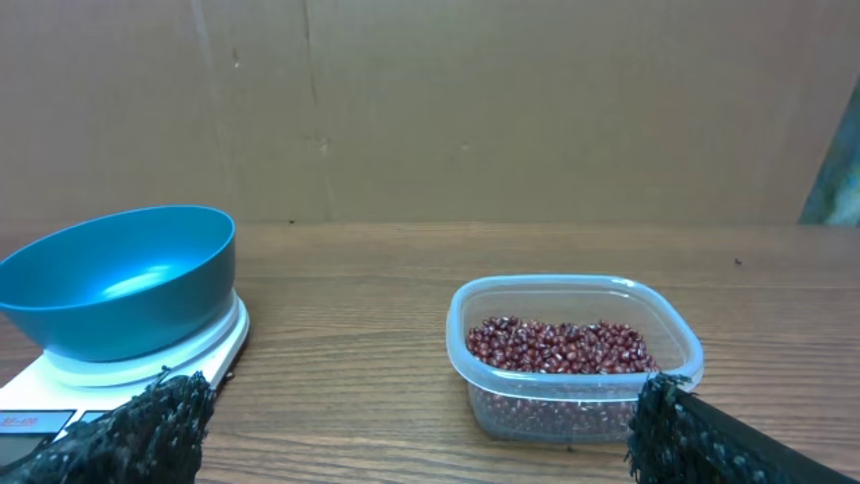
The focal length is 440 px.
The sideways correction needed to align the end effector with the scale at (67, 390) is 26.4 centimeters left.
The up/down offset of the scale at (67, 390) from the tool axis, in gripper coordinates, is 16.1 centimeters down.
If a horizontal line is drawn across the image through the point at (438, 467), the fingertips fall above it.
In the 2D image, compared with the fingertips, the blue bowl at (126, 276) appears higher.
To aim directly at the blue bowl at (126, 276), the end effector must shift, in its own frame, down.
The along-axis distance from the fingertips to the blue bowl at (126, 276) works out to 28.3 centimeters.
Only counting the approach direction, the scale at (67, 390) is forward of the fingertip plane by 16.9 centimeters.
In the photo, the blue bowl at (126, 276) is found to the left of the gripper.
